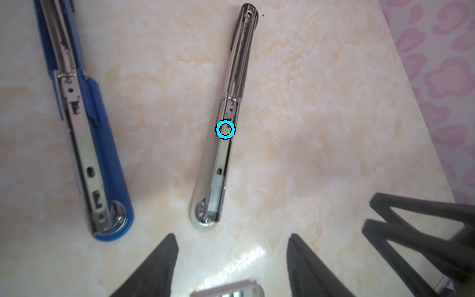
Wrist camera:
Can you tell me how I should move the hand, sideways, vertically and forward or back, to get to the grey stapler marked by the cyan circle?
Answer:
Looks like 0.4 centimeters left, 1.6 centimeters up and 12.9 centimeters forward.
